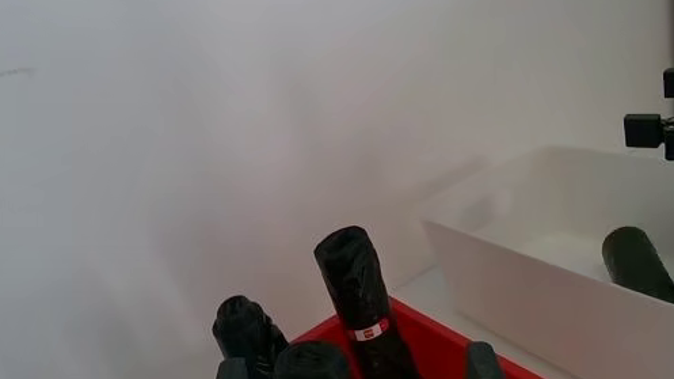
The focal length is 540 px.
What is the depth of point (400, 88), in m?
0.589
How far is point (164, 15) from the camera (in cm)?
45.9
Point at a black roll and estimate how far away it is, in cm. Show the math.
Position in the image: (346, 254)
Edges: (345, 328), (391, 310)
Span in pixels = sqrt((391 - 345)**2 + (328 - 310)**2) = 49 px
True span ~ 3.8 cm
Distance from the camera = focal length * true span / span in pixels = 540 * 3.8 / 49 = 41.9 cm
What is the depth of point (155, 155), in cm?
47.5
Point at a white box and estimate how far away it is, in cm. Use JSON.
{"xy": [517, 232], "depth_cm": 60.6}
